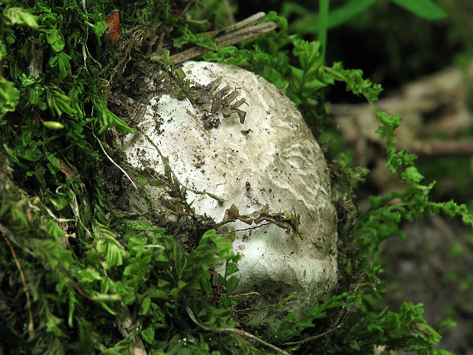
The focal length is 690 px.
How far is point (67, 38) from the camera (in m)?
0.099
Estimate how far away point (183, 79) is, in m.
0.105
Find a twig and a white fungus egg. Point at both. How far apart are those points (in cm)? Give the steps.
Twig: at (225, 41), depth ~ 11.6 cm
White fungus egg: at (249, 183), depth ~ 10.0 cm
Gap in the image plane ~ 2.4 cm
Depth gap = 11.6 - 10.0 = 1.6 cm
Total distance = sqrt(gap in the image plane**2 + depth gap**2) = sqrt(2.4**2 + 1.6**2) = 2.9 cm
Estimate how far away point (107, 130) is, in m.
0.101
